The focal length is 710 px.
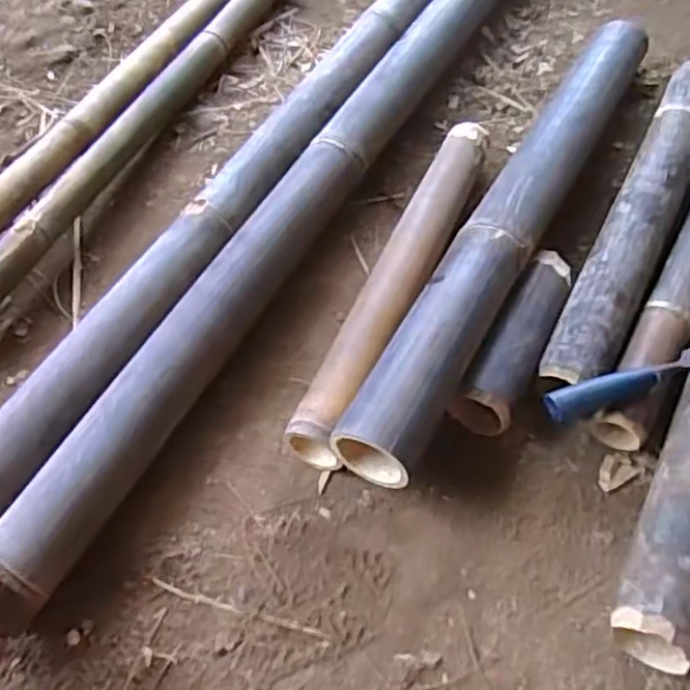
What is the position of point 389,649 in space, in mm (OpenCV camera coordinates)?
(33, 238, 602)

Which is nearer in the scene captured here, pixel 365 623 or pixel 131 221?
pixel 365 623

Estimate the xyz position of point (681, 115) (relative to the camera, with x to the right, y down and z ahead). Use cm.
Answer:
(40.5, -28.0, 86.4)

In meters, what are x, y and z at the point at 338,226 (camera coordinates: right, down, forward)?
(-0.009, -0.145, 0.848)

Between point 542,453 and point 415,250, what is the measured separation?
0.23 m

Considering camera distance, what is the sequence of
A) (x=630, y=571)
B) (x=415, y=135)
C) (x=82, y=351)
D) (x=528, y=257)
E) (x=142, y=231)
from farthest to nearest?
(x=415, y=135), (x=142, y=231), (x=528, y=257), (x=82, y=351), (x=630, y=571)

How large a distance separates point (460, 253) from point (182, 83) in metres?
0.49

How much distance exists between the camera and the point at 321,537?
0.65 m

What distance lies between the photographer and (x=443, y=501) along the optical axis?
66.7cm

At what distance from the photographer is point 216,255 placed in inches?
29.40

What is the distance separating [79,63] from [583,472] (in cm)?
89.2

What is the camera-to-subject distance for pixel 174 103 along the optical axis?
0.93 meters

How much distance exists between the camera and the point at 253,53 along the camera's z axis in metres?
1.02

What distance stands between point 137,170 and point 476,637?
655 millimetres

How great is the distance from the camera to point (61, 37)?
3.423ft

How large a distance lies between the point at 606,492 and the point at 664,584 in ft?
0.38

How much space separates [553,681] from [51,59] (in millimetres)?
1015

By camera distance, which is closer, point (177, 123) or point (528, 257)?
point (528, 257)

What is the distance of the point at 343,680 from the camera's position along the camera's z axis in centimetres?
59.0

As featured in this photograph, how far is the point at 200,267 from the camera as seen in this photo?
0.74 meters

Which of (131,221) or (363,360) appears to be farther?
(131,221)

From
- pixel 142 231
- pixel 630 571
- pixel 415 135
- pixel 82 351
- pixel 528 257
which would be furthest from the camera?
pixel 415 135

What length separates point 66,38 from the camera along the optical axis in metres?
1.04
